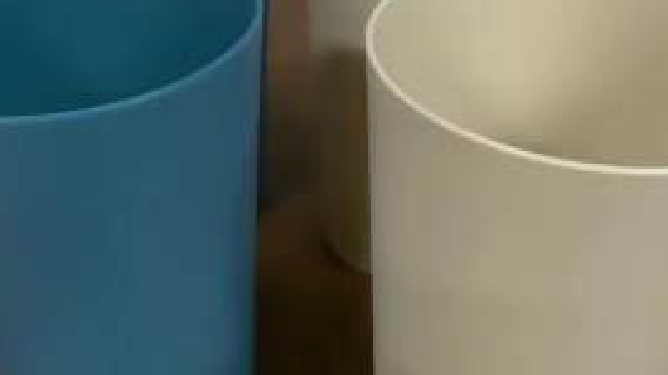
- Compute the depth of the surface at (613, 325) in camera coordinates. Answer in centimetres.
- 15.4 centimetres.
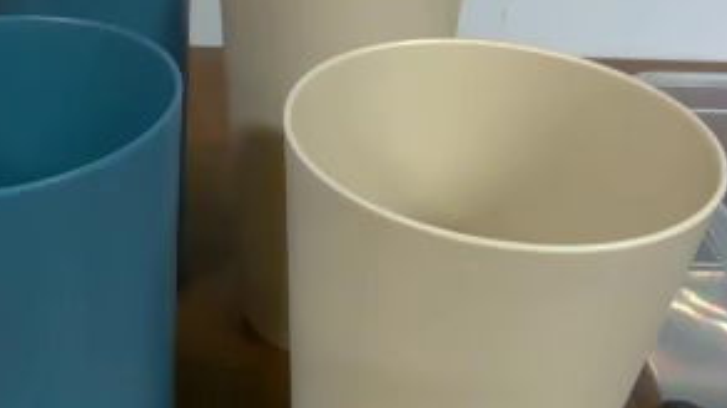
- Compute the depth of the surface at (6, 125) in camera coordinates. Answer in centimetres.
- 21.9 centimetres.
